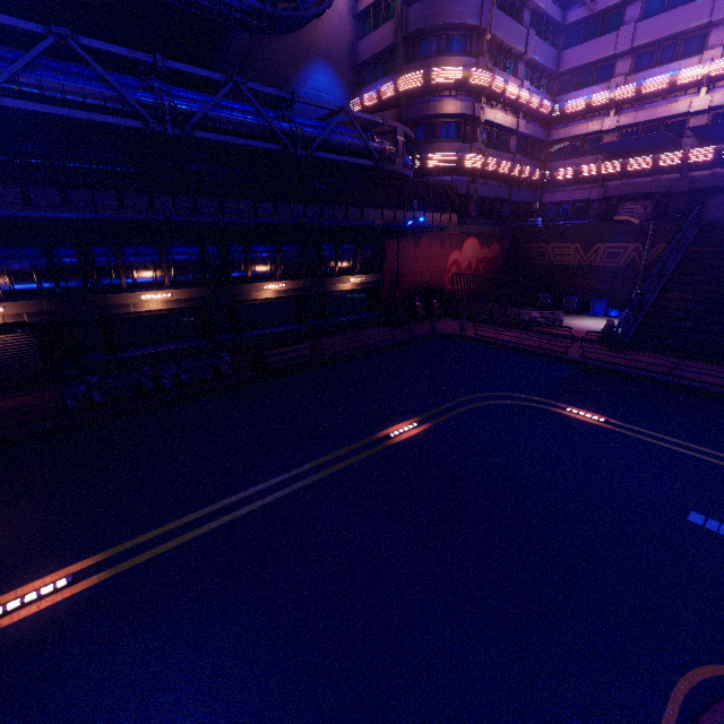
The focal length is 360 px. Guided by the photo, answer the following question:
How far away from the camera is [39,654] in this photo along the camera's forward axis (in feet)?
15.4

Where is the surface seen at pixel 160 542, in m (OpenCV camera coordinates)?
(-3.59, 3.21, 6.44)

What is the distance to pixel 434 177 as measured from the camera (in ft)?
81.9

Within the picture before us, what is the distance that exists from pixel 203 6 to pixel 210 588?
72.8ft

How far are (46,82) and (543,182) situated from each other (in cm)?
3277

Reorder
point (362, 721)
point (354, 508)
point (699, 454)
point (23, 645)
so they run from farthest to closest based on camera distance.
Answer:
point (699, 454) > point (354, 508) > point (23, 645) > point (362, 721)

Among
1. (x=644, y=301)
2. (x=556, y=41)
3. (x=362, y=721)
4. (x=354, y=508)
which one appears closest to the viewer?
(x=362, y=721)

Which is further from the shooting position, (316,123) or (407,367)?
(316,123)

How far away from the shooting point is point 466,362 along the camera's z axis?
52.3 ft

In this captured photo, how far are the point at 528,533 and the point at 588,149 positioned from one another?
108 feet

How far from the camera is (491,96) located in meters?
24.7

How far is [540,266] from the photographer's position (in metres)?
28.2

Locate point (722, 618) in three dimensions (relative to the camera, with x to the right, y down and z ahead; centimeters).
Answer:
(505, 359, 507)

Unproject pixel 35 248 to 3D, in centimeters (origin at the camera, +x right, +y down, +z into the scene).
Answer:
(-1110, -387, 1231)

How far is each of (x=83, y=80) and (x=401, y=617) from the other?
1594 cm

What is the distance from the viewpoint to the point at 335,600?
17.6 ft

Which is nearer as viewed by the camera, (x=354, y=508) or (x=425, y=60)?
(x=354, y=508)

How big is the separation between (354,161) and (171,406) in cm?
1360

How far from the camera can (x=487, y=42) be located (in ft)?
74.9

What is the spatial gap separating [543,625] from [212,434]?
8.52 meters

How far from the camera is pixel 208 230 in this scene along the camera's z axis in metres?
14.9

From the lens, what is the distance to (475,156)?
949 inches

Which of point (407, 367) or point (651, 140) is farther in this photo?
point (651, 140)
